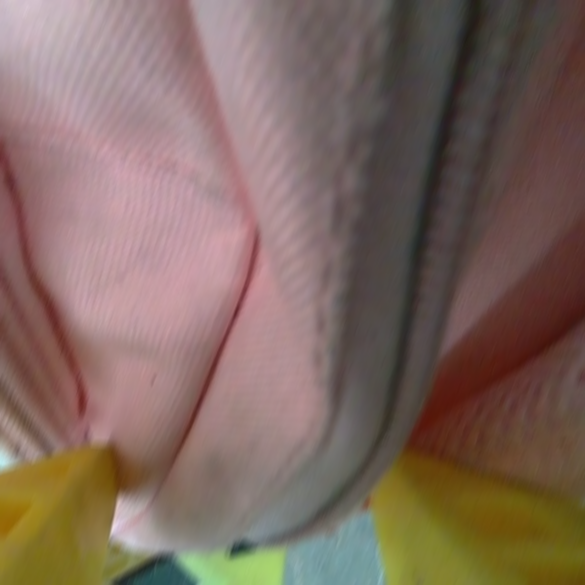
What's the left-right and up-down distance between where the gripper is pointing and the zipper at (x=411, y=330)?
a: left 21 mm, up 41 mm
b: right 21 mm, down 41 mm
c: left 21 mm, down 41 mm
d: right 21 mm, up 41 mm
d

